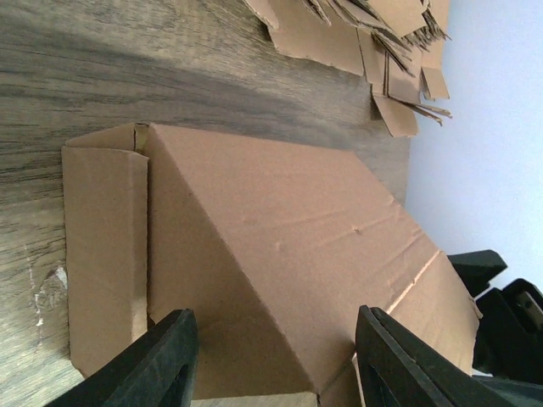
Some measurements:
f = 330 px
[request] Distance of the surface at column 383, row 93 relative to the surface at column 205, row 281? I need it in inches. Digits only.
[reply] 16.5
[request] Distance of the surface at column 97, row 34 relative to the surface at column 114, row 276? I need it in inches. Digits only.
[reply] 3.9
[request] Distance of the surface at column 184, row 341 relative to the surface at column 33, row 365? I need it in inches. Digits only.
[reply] 3.5
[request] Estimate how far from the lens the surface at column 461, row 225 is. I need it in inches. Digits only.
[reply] 25.6
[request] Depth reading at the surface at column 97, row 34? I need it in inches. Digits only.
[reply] 5.3
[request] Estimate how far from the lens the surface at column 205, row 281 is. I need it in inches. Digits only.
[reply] 3.7
